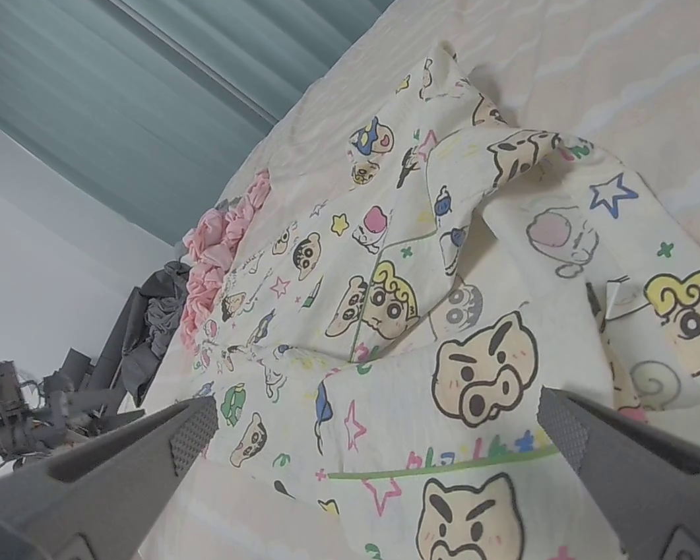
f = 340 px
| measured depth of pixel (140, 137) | 173.7 cm |
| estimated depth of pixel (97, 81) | 143.4 cm |
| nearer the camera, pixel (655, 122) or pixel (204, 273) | Pixel (655, 122) |
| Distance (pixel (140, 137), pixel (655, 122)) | 227.2 cm |
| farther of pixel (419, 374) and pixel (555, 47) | Pixel (555, 47) |
